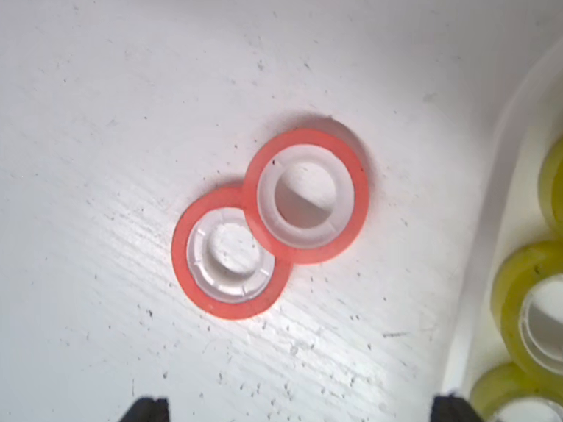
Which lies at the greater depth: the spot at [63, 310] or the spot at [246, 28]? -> the spot at [63, 310]
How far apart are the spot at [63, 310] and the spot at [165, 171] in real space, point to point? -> 3.3 inches
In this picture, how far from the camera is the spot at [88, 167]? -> 9.0 inches
